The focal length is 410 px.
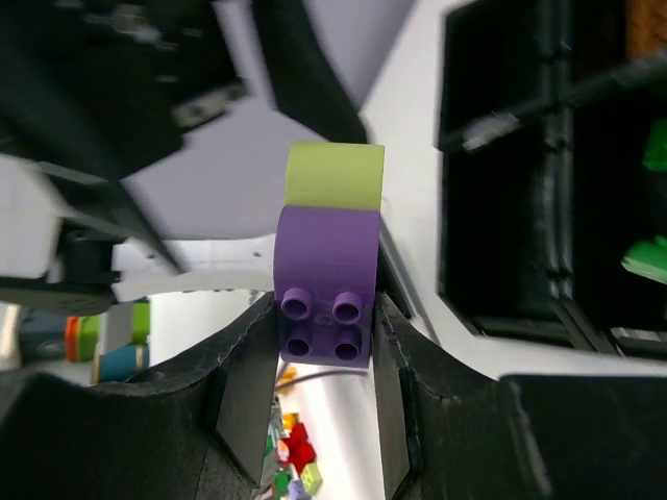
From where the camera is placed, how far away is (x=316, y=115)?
16.9 centimetres

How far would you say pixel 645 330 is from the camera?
26.5 centimetres

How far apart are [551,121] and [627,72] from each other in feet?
0.18

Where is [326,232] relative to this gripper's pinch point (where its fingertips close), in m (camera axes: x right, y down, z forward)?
(0.000, -0.023, -0.018)

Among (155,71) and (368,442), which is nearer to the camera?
(155,71)

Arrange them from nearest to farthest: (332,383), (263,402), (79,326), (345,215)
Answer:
(263,402) → (345,215) → (332,383) → (79,326)

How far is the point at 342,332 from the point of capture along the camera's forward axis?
0.14m

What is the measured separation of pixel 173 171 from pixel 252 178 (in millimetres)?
143

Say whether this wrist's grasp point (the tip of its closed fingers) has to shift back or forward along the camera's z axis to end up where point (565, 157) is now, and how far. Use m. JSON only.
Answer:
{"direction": "forward", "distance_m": 0.131}

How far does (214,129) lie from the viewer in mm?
692

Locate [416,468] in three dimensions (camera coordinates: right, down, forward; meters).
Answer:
(0.012, 0.035, 0.065)

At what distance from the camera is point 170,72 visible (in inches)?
7.10

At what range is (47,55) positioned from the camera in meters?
0.15

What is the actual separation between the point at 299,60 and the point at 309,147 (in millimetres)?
41

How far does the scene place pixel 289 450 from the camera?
757mm

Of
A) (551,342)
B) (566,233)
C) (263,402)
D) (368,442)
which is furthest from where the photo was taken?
(368,442)

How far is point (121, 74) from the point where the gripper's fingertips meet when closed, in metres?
0.12

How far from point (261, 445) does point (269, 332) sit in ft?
0.10

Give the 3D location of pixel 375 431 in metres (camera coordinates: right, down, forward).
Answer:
(0.047, 0.259, 0.574)

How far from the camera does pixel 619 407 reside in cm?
3.2

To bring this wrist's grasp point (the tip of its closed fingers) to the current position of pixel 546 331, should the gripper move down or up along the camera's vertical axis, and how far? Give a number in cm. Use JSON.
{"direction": "down", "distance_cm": 4.7}

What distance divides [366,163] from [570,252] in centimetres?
20.1

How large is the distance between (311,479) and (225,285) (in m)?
0.41

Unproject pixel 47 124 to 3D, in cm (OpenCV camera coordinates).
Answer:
(-9.1, -3.8, 12.5)

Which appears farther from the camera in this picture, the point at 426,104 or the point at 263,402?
the point at 426,104

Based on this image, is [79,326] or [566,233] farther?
[79,326]

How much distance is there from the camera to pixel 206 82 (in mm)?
195
